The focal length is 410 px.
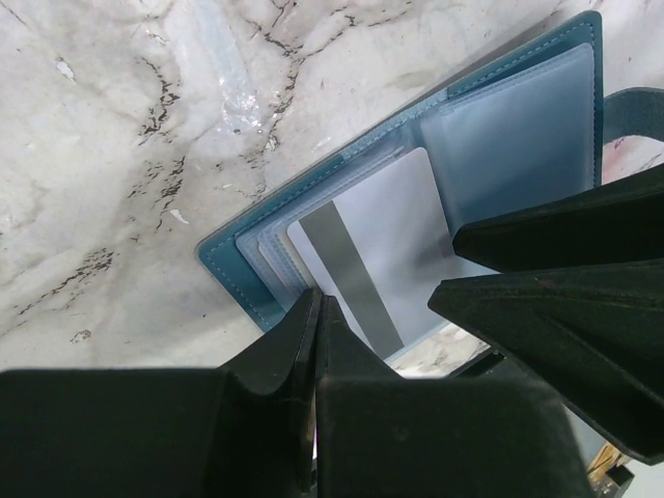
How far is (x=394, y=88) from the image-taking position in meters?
0.135

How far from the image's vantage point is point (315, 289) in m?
0.146

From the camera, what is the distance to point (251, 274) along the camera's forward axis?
14.1cm

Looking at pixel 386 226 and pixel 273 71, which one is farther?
pixel 386 226

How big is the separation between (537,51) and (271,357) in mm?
136

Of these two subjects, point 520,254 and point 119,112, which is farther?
point 520,254

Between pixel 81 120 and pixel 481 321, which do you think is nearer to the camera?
pixel 81 120

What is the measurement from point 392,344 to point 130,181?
12.3 centimetres

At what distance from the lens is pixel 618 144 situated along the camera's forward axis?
0.209 meters

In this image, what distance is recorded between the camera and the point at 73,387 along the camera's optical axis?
32mm

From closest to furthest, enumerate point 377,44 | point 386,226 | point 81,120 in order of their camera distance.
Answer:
point 81,120
point 377,44
point 386,226

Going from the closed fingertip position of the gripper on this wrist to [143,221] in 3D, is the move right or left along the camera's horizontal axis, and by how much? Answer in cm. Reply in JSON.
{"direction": "left", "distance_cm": 5.0}

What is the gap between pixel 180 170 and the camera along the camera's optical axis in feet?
0.385

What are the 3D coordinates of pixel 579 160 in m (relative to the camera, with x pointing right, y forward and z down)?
(0.099, 0.162, -0.038)

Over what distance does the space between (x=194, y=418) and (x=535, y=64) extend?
158 mm

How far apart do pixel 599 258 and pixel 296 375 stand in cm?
12.2

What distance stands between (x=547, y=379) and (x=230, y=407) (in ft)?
0.418

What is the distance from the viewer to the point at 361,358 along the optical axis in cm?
8.6

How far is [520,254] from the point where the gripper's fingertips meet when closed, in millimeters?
79

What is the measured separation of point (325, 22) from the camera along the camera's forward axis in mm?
114

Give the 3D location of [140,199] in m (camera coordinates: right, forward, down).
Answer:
(-0.056, 0.117, -0.016)

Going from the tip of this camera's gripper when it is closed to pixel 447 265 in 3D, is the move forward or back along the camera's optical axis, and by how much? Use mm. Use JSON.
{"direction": "forward", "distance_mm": 21}

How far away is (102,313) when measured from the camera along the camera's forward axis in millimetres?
129

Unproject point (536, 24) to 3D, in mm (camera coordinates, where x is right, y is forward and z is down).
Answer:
(74, 147, -84)

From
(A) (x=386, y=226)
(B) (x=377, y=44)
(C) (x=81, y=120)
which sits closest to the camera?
(C) (x=81, y=120)

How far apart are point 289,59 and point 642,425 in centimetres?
15.0

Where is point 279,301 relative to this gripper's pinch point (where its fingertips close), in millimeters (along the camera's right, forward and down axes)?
(-14, 1, -1)
